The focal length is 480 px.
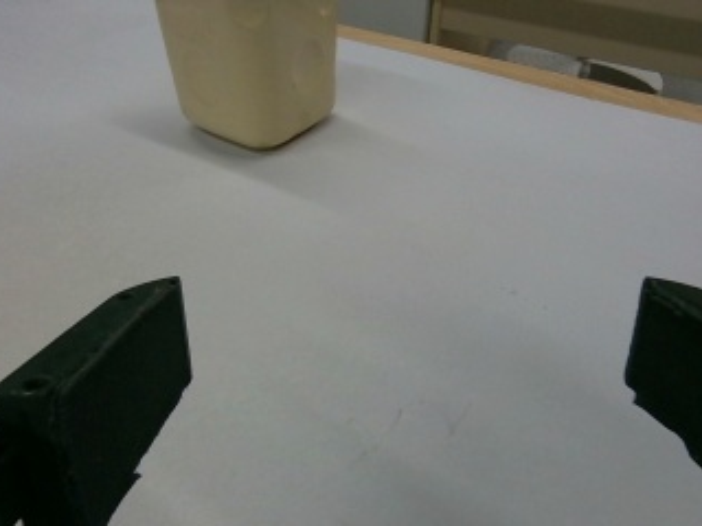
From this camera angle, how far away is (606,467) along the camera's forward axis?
0.15 m

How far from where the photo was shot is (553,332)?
19.2 centimetres

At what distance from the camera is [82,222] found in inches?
9.54

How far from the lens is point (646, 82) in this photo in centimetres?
167.9

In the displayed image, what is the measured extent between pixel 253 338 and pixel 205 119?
16.5 cm

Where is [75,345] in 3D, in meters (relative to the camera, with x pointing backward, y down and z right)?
(-0.068, 0.012, -0.039)

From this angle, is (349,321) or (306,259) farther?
(306,259)

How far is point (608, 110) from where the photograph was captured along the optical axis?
1.134 ft

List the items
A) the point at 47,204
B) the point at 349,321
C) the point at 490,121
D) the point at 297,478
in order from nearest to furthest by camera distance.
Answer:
the point at 297,478
the point at 349,321
the point at 47,204
the point at 490,121

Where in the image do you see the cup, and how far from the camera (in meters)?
(248, 66), 0.249 meters

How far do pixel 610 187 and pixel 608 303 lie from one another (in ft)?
0.32

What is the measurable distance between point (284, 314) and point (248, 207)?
0.260 feet

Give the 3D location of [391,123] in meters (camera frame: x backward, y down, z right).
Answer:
(-0.325, -0.095, 0.028)

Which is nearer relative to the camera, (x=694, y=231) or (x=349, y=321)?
(x=349, y=321)

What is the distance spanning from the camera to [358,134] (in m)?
0.31

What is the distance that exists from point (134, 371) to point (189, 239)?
0.550 feet

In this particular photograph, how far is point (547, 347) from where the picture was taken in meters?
0.19

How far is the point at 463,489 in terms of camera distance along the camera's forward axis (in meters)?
0.15
